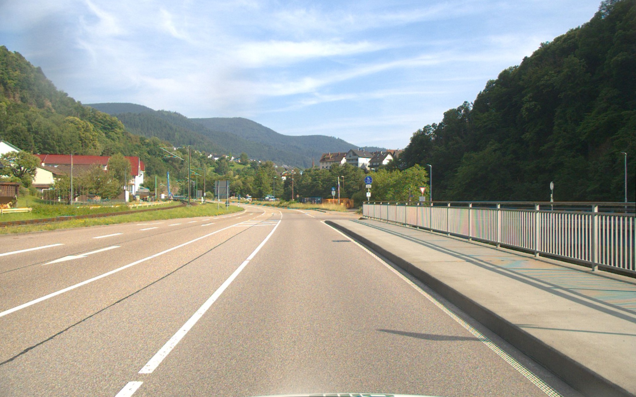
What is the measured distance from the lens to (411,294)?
8656 millimetres

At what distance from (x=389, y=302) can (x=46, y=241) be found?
15.0m

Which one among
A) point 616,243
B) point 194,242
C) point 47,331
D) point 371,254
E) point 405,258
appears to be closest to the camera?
point 47,331

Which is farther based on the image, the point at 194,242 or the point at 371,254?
the point at 194,242

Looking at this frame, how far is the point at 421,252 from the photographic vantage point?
13.4 m

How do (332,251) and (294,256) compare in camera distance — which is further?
(332,251)

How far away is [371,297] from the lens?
27.5 ft

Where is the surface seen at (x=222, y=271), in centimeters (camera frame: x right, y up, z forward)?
(-213, -153, 1126)

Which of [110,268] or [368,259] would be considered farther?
[368,259]

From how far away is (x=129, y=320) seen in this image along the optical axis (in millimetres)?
6579

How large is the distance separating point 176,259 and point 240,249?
124 inches

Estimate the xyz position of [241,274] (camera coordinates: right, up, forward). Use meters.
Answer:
(-1.65, -1.53, 10.84)

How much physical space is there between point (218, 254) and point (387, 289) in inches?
279

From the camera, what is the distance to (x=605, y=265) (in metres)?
9.39

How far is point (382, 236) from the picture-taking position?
19644 mm

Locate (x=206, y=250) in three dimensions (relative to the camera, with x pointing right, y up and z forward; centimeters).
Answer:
(-346, -158, 1589)

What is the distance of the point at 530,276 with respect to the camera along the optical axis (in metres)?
9.11

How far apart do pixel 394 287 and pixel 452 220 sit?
406 inches

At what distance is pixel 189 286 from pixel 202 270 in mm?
2227

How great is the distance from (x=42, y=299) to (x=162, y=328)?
2862mm

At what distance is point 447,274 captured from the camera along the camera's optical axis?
960cm

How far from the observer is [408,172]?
7397cm

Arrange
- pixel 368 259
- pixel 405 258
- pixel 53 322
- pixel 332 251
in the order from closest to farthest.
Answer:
1. pixel 53 322
2. pixel 405 258
3. pixel 368 259
4. pixel 332 251
